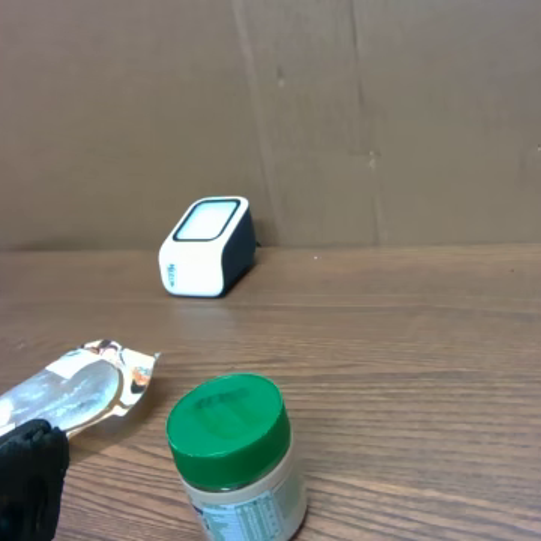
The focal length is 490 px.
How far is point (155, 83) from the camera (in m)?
0.661
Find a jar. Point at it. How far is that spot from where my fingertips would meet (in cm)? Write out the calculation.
Where the fingertips would meet: pixel (316, 447), depth ~ 9.5 cm
Jar: pixel (229, 429), depth ~ 25.5 cm
Forward = object depth - fingertip depth = 25.5 - 9.5 = 16.0 cm
Right of the fingertips ~ -4.6 cm
Down from the fingertips ~ 4.9 cm
Straight-line distance = sqrt(forward**2 + right**2 + down**2) = sqrt(16.0**2 + (-4.6)**2 + 4.9**2) = 17.4 cm
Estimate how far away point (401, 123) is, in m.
0.576
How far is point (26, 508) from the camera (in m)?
0.079
